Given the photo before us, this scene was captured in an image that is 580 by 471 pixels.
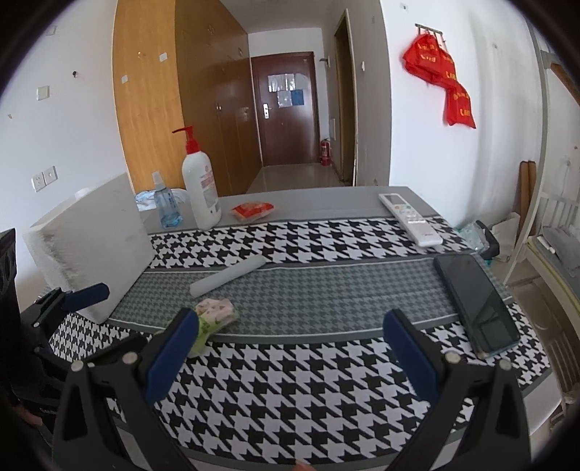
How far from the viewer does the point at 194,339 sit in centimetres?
9.6

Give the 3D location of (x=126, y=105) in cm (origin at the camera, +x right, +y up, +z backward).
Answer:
(-117.3, 100.8, -101.2)

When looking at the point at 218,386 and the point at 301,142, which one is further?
the point at 301,142

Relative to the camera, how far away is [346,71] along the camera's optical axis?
1920mm

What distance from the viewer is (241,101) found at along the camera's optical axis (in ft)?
7.906

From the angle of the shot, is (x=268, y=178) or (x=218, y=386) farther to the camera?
(x=268, y=178)

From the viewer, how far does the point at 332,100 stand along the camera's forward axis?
8.603 feet

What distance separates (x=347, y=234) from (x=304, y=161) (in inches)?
144.24

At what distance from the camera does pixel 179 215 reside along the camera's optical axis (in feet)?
1.477

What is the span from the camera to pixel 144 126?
1127mm

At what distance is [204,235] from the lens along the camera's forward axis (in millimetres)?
391

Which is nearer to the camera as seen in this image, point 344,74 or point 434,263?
point 434,263

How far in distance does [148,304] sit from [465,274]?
1.399 ft

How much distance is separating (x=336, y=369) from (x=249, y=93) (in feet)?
11.941

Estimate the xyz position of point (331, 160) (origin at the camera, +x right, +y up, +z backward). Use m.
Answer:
(0.668, 1.391, -3.376)

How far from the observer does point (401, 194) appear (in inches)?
18.72

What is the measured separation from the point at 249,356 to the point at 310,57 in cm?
401.6

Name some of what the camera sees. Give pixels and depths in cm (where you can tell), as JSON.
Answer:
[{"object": "remote", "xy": [410, 218], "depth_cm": 33.7}, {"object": "dark phone", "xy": [474, 307], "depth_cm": 18.1}, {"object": "grey foam stick", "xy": [227, 275], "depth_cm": 27.8}, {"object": "white pump bottle", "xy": [200, 188], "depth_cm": 36.1}, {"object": "small blue spray bottle", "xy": [165, 206], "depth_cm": 41.3}, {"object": "white foam box", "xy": [94, 243]}]
